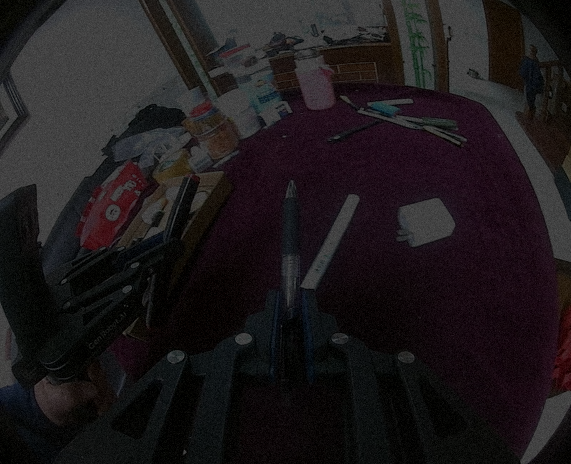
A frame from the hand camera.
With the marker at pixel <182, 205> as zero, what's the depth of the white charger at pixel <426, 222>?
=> ~4.2 cm.
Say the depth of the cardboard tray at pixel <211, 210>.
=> ~33.6 cm.
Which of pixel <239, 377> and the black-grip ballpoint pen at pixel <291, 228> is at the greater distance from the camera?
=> The black-grip ballpoint pen at pixel <291, 228>.
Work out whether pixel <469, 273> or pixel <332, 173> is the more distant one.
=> Pixel <332, 173>.
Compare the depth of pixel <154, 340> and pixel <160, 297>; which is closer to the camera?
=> Pixel <160, 297>.
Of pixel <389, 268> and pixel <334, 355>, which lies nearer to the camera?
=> Pixel <334, 355>.
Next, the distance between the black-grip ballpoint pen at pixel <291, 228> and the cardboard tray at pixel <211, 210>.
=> ~24.0 cm.
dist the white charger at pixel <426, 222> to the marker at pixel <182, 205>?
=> ~24.8 cm.
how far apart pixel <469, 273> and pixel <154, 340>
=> ~42.2 cm.
